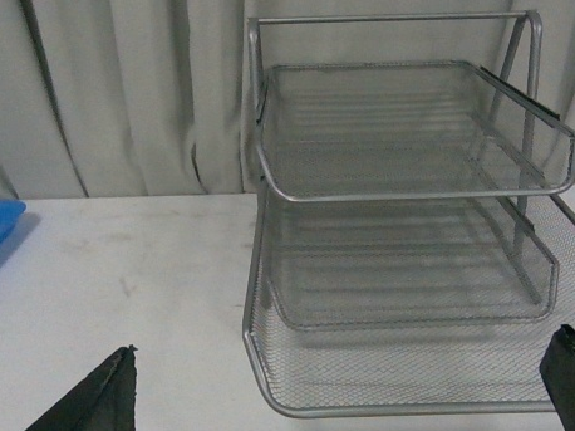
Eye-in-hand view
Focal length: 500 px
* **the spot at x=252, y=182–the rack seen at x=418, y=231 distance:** 245 mm
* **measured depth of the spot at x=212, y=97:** 640 mm
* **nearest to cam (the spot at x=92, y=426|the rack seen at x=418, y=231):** the spot at x=92, y=426
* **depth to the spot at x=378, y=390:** 306 mm
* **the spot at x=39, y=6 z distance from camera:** 586 mm
